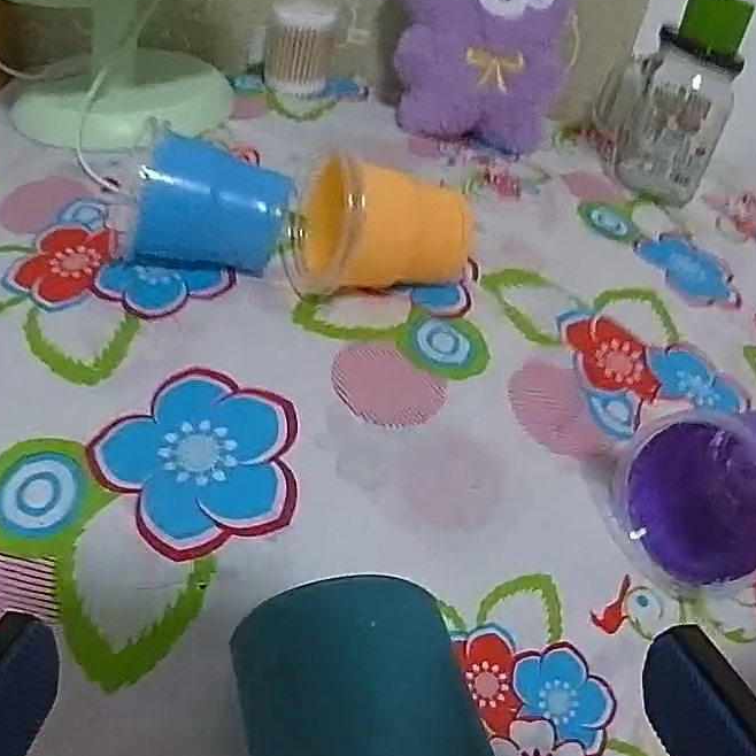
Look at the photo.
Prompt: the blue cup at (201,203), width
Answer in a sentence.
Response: It measures about 7.3 cm.

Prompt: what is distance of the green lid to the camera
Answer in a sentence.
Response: It's about 41.3 cm away.

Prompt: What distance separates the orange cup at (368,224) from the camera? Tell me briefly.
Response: 32.0 cm.

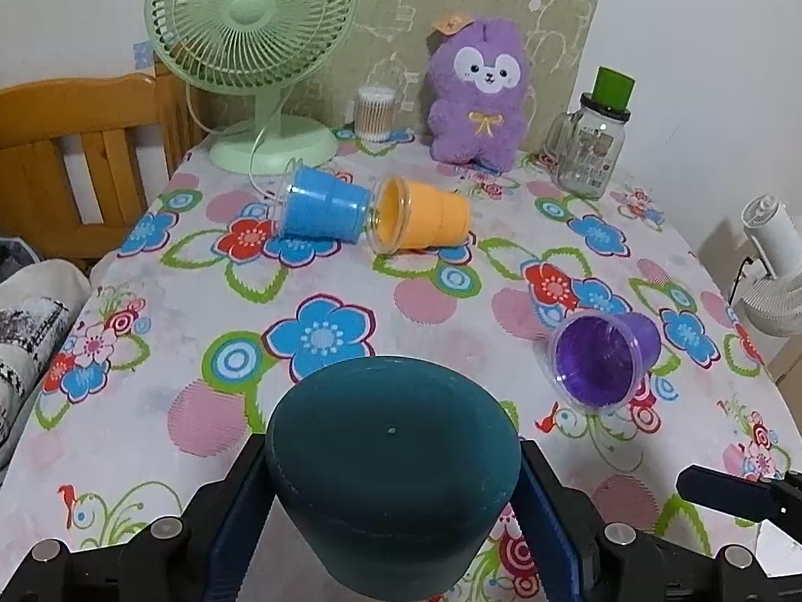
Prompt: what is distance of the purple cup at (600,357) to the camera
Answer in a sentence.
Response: It's about 33.5 cm away.

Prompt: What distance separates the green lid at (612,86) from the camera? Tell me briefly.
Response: 44.9 cm.

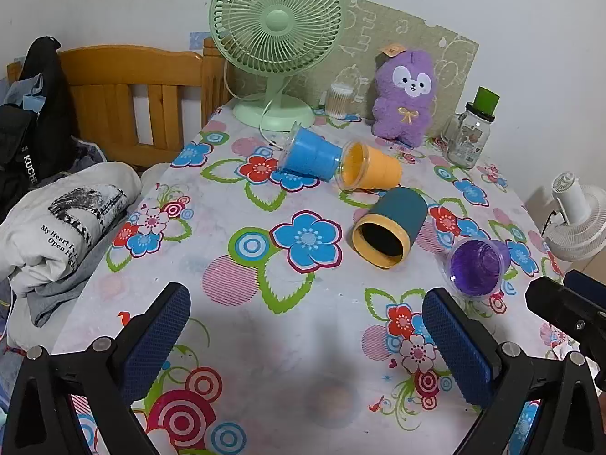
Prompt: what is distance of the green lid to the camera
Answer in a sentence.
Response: It's about 47.3 cm away.

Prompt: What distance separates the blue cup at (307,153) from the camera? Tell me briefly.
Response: 38.6 cm.

